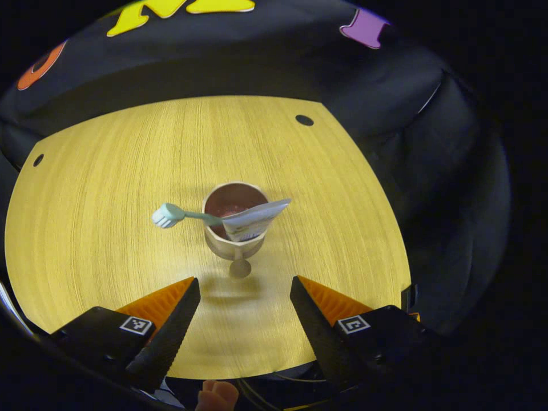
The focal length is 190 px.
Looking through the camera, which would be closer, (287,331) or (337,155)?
(287,331)

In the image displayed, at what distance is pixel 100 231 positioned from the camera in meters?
0.244

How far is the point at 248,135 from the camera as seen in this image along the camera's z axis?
41.2 cm

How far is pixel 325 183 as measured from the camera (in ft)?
1.345

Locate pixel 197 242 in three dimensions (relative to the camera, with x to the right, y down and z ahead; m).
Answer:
(-0.132, 0.075, 0.292)

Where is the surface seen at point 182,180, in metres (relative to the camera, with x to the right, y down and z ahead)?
(-0.181, -0.058, 0.330)

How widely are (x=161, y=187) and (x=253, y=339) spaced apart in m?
0.376

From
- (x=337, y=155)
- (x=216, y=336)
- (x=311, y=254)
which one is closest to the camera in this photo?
(x=216, y=336)

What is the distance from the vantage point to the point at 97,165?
0.282 metres

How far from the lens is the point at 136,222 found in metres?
0.277

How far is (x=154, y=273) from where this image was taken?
9.81 inches

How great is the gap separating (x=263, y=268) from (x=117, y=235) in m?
0.296

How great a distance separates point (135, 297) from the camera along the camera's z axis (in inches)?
8.28

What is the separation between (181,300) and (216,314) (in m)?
0.202

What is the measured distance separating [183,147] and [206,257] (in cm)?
27.9

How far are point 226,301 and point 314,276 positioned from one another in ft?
0.557

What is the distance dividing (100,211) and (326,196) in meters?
0.505

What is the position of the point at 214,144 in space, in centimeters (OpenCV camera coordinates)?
(-13.2, -16.1, 38.0)

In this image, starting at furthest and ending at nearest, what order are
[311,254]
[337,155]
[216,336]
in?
[337,155] > [311,254] > [216,336]

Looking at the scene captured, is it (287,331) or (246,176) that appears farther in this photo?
(246,176)

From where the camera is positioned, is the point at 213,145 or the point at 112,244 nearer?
the point at 112,244

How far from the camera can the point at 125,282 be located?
21.7cm

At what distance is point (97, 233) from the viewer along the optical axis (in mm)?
239
